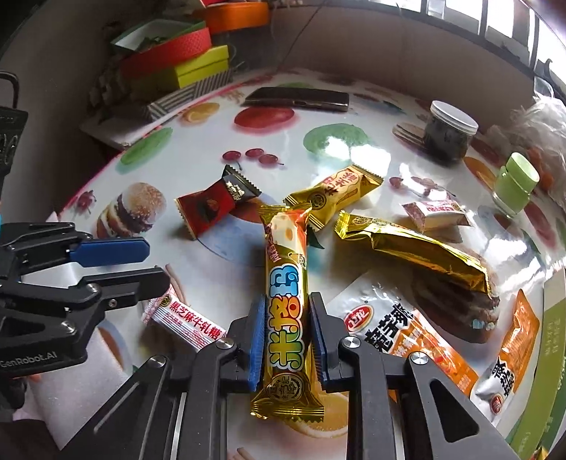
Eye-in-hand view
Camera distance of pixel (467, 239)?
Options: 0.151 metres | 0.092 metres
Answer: 0.151 metres
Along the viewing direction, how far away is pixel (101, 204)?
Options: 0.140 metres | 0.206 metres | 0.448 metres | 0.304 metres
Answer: 0.206 metres
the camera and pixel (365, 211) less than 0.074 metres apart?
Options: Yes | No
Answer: No
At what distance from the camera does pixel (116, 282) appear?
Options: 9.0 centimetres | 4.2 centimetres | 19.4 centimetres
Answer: 9.0 centimetres
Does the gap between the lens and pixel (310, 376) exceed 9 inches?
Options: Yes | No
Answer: No
